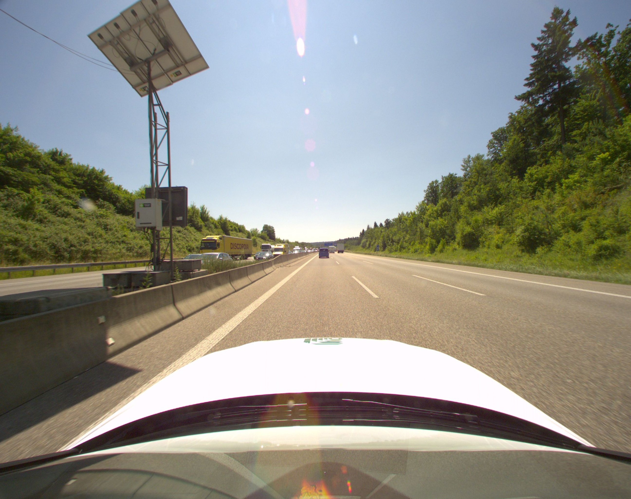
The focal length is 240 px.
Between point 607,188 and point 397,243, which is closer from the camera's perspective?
point 607,188

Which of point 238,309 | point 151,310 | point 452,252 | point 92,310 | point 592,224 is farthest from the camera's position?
point 452,252

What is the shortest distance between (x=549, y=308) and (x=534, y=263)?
12.8 m

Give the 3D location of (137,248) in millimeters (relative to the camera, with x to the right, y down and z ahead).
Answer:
(-24692, 63, 31988)

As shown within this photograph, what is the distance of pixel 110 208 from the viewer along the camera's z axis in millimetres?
37107

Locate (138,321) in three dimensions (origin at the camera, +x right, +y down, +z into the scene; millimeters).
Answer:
(-3228, 1296, 4204)

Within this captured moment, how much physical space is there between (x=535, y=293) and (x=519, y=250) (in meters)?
16.0

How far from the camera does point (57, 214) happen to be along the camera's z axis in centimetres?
2674

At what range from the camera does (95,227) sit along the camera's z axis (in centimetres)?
2970

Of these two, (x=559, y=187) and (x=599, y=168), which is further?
(x=559, y=187)

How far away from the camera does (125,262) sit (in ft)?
82.6

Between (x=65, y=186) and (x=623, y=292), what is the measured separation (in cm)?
5223

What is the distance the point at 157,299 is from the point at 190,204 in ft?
244

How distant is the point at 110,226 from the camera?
31.5 metres

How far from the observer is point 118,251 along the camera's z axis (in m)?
28.8

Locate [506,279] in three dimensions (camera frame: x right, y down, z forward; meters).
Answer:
(8.69, 1.42, 10.98)

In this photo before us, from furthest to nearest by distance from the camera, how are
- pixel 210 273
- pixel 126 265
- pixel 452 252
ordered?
pixel 452 252, pixel 126 265, pixel 210 273

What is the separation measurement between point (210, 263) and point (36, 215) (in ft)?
97.5

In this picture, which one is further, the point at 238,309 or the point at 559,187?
the point at 559,187

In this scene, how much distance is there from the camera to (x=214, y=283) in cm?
748

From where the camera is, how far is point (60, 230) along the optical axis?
79.3ft

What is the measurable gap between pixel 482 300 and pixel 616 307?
8.94 ft

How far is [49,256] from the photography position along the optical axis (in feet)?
70.6
